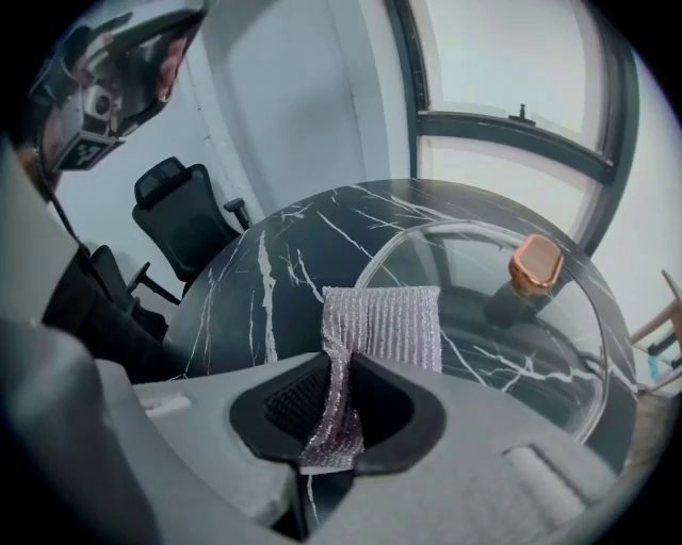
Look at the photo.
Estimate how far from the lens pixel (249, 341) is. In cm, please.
15cm
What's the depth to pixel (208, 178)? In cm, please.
69cm
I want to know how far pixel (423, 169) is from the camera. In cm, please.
65cm
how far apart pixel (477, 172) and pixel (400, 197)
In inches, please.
22in
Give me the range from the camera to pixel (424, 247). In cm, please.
21cm
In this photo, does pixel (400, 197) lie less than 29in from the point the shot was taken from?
Yes
